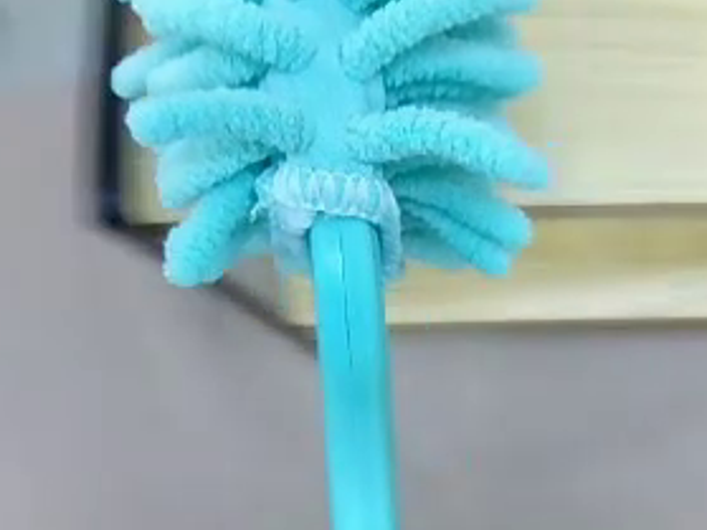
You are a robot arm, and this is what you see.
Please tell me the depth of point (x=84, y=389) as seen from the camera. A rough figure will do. 573 millimeters
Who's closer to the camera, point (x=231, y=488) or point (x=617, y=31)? Point (x=617, y=31)
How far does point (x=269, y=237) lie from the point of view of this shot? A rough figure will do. 132 millimeters
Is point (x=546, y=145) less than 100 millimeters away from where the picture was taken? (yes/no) No
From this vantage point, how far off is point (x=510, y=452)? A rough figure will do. 532 millimeters
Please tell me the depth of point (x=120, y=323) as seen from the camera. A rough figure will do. 578 millimeters
